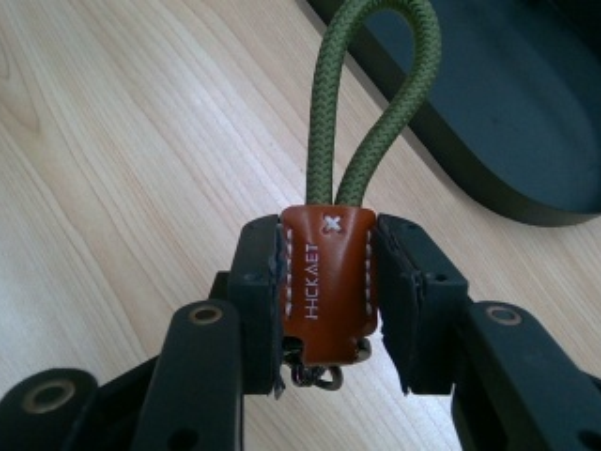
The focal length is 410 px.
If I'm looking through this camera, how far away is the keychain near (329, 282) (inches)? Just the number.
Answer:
3.6
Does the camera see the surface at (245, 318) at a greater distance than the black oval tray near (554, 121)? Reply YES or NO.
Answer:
NO
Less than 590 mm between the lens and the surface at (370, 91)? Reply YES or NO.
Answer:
YES
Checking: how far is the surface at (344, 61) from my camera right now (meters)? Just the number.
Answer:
0.260
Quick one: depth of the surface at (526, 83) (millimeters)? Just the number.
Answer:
270
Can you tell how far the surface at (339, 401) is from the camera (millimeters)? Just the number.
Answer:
205
